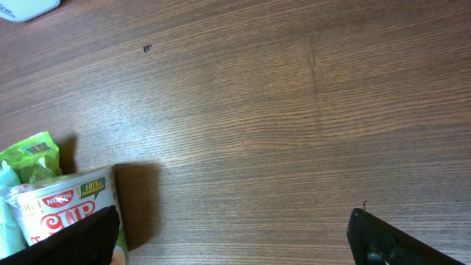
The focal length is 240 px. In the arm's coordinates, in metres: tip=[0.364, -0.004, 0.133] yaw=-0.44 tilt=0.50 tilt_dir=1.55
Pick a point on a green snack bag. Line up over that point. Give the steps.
Green snack bag: pixel (32, 155)
Spot straight below the gripper: (265, 171)
Gap right in the image ≈ -0.277 m
Gap up in the image ≈ 0.009 m
Image right, in the arm's axes = (cos(yaw), sin(yaw)) = (cos(-0.44), sin(-0.44)) = (0.905, -0.426)
Image up, in the arm's axes = (-sin(yaw), cos(yaw)) = (0.426, 0.905)
Move = gap right · image right + gap up · image up = -0.277 · (0.905, -0.426) + 0.009 · (0.426, 0.905) = (-0.247, 0.126) m
New position = tip + move = (0.364, -0.004) + (-0.247, 0.126) = (0.117, 0.122) m
Distance to move = √((-0.247)² + 0.126²) = 0.277 m
Lined up before the move (within 0.02 m)? 0.277 ≥ 0.02, so no
